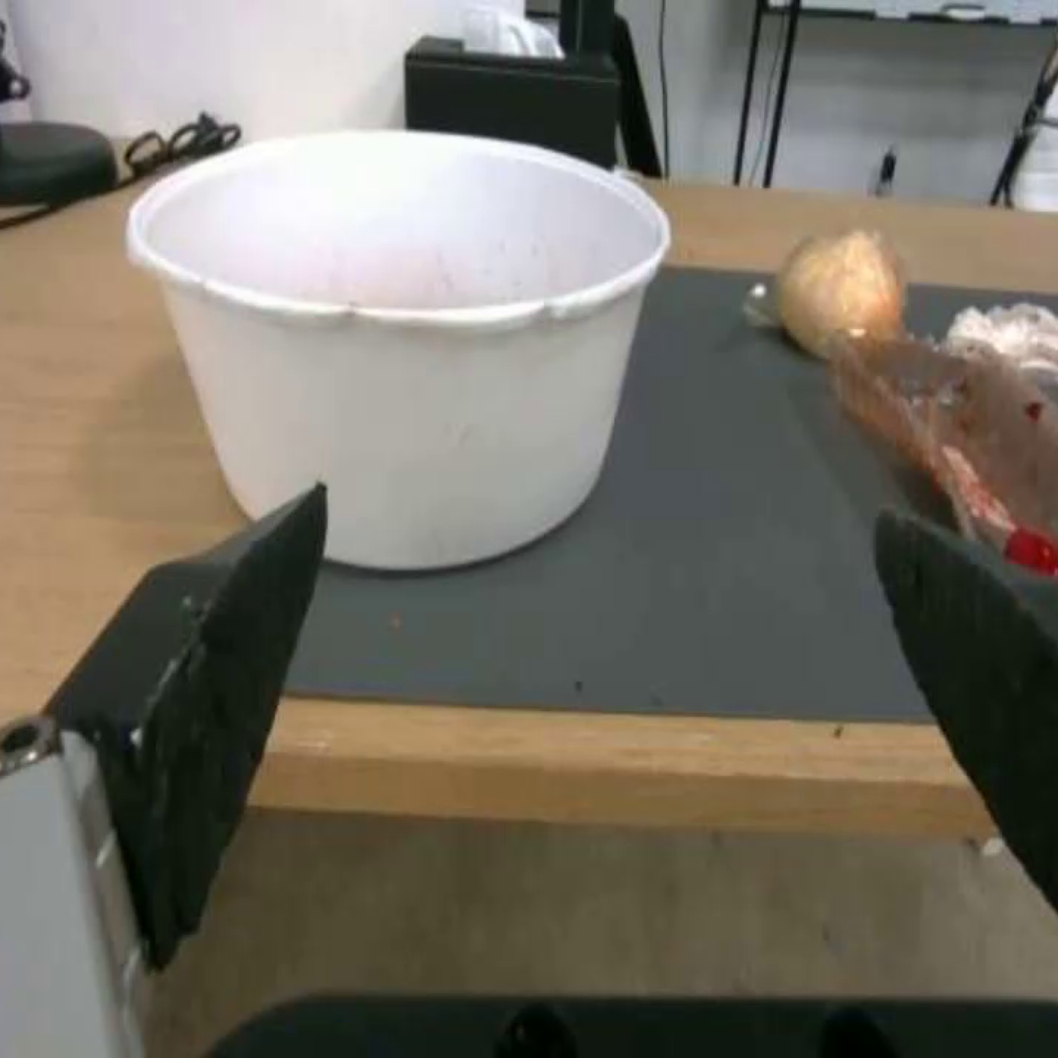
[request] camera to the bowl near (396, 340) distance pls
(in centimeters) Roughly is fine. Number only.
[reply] 24
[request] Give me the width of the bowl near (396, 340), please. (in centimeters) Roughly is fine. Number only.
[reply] 18
